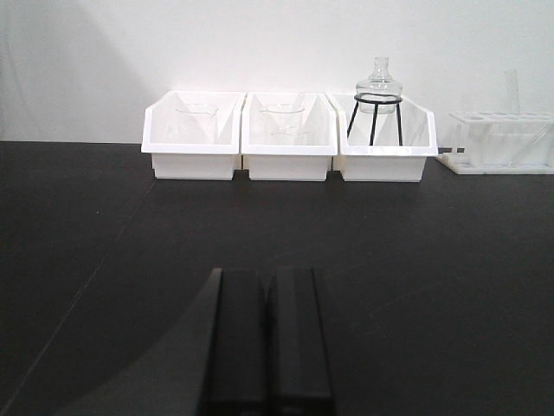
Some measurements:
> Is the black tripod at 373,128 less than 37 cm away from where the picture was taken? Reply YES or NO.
NO.
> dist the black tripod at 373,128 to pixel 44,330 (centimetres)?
54.2 cm.
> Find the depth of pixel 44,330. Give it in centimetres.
36.8 cm.
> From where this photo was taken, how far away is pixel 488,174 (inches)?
29.5 in.
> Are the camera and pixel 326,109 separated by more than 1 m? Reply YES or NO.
NO.
